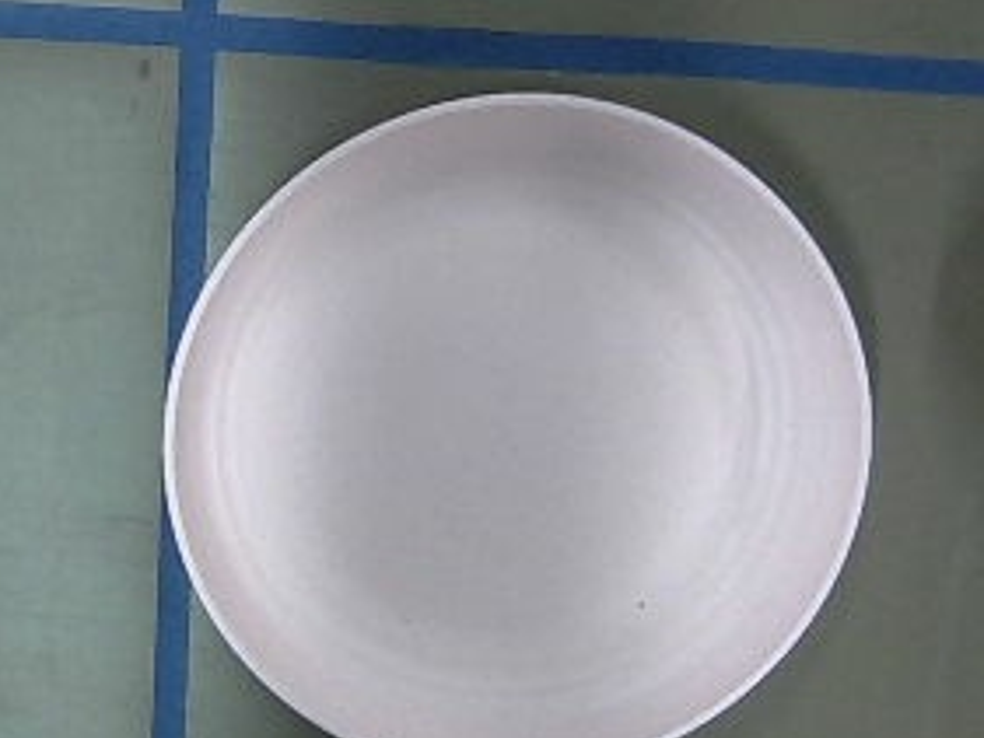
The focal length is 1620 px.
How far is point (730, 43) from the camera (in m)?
0.457
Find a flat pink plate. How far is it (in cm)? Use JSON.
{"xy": [516, 428], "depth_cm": 47.6}
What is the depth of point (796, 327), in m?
0.458
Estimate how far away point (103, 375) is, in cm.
47.4
